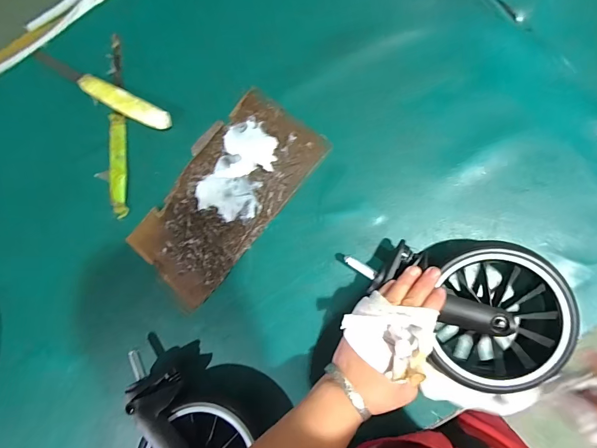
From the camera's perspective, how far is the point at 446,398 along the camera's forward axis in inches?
16.18

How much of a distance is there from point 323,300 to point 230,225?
166mm

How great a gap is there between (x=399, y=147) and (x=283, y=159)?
16.0 cm

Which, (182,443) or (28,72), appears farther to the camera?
(28,72)

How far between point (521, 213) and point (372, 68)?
0.276 meters

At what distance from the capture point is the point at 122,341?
48.6cm

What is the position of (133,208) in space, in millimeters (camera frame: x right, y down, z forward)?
(-248, -24, 505)

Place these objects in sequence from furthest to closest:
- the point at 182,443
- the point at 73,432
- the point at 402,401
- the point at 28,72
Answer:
the point at 28,72, the point at 73,432, the point at 182,443, the point at 402,401

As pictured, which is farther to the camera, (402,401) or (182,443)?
(182,443)

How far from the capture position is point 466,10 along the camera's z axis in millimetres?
460

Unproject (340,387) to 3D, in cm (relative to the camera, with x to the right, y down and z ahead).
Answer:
(4.4, 17.2, 35.2)

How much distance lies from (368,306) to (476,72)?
34.3 cm

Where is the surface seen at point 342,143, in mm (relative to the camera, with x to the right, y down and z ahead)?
(62, -113, 469)

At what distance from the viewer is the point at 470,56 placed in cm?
45.1

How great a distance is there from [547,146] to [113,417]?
2.276 ft

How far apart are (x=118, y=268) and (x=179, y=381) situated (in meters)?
0.206

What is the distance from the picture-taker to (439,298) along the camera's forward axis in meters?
0.362

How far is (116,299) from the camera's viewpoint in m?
0.506

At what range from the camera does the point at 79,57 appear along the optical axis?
1.774 ft

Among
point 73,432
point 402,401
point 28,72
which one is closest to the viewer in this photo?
point 402,401

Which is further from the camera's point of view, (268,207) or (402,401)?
(268,207)

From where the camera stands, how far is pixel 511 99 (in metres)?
0.436

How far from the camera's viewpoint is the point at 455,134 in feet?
1.451
